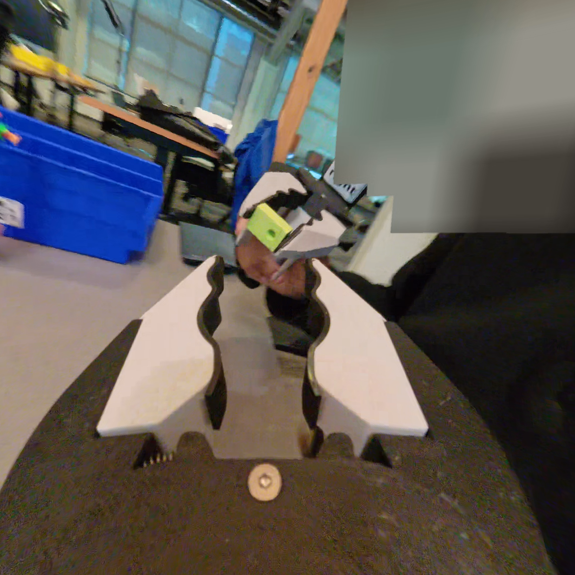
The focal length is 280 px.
How far away does point (18, 571) sit from the point where this was shot? (Unit: centimeters) Use a full sentence.
=> The range from the camera to point (18, 571) is 4.0 centimetres.
From where this photo was taken, how far away is point (208, 219)? (Unit: centimeters) Use a full sentence.
=> Point (208, 219) has a depth from the camera of 288.7 centimetres.
Give the depth of point (44, 150) relative to the camera. (Unit: centimeters) Use a full sentence.
=> Point (44, 150) has a depth from the camera of 41.5 centimetres.
Is distance camera to point (51, 155) smaller than 70 centimetres? True or false?
=> true
Work out how far point (105, 370) is from the camera's viewpoint. (Unit: centimeters) Use a full sentence.
=> The z-distance from the camera to point (105, 370) is 7.2 centimetres.
